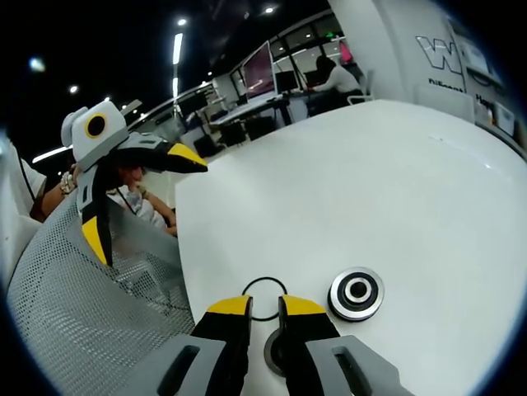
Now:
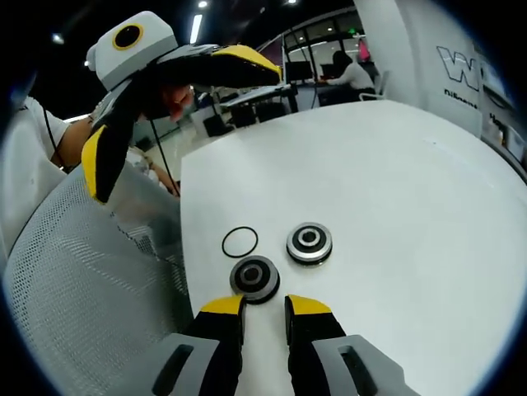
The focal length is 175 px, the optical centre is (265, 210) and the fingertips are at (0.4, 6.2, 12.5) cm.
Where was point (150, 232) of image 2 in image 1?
[149, 267]
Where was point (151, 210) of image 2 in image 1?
[147, 248]
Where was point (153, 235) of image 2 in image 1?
[153, 270]
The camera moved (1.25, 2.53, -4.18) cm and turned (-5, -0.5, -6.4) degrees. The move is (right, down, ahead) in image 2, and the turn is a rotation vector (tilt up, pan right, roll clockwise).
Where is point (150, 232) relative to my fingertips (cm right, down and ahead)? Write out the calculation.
Match in image 1: (149, 267)
Lens distortion: too large to triangulate
Estimated depth ≈ 20.8 cm
Right of the camera ≈ -16.5 cm
Down from the camera ≈ 3.1 cm
Offset = (right, down, depth) - fingertips = (-16.5, 3.1, 20.8) - (0.4, 6.2, 12.5) = (-16.9, -3.1, 8.3) cm
If I closed now, would that point be between the fingertips? no
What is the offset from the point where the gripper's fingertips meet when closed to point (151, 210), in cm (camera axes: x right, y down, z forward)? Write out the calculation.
Match in image 1: (147, 248)
Lens distortion: too large to triangulate
Estimated depth ≈ 23.4 cm
Right of the camera ≈ -18.2 cm
Down from the camera ≈ 0.1 cm
Offset = (right, down, depth) - fingertips = (-18.2, 0.1, 23.4) - (0.4, 6.2, 12.5) = (-18.6, -6.1, 10.9) cm
If I closed now, would that point be between the fingertips? no
